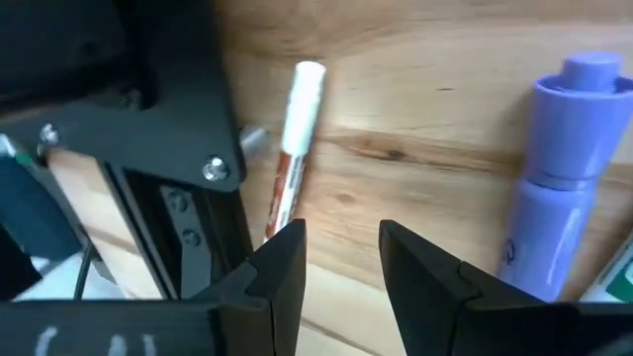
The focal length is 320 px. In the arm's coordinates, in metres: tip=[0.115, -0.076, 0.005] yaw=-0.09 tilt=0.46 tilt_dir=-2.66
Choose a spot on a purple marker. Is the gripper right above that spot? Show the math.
Purple marker: pixel (584, 98)
Spot straight below the gripper: (363, 205)
Error right in the picture ≈ 0.046 m
Error up in the picture ≈ 0.055 m
Picture right, in the arm's axes = (cos(yaw), sin(yaw)) = (cos(-0.09), sin(-0.09)) = (0.996, -0.090)
Picture up, in the arm's axes = (-sin(yaw), cos(yaw)) = (0.090, 0.996)
Move = error right · picture right + error up · picture up = 0.046 · (0.996, -0.090) + 0.055 · (0.090, 0.996) = (0.051, 0.051) m
New position = tip + move = (0.115, -0.076) + (0.051, 0.051) = (0.166, -0.025) m
Distance to move = √(0.051² + 0.051²) = 0.072 m
Lined up (within 0.02 m)? 0.072 ≥ 0.02, so no
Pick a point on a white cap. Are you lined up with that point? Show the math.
White cap: pixel (304, 98)
Spot straight below the gripper: (363, 205)
Error right in the picture ≈ -0.022 m
Error up in the picture ≈ 0.041 m
Picture right, in the arm's axes = (cos(yaw), sin(yaw)) = (cos(-0.09), sin(-0.09)) = (0.996, -0.090)
Picture up, in the arm's axes = (-sin(yaw), cos(yaw)) = (0.090, 0.996)
Move = error right · picture right + error up · picture up = -0.022 · (0.996, -0.090) + 0.041 · (0.090, 0.996) = (-0.018, 0.043) m
New position = tip + move = (0.115, -0.076) + (-0.018, 0.043) = (0.097, -0.033) m
Distance to move = √((-0.018)² + 0.043²) = 0.047 m
Lined up (within 0.02 m)? 0.047 ≥ 0.02, so no
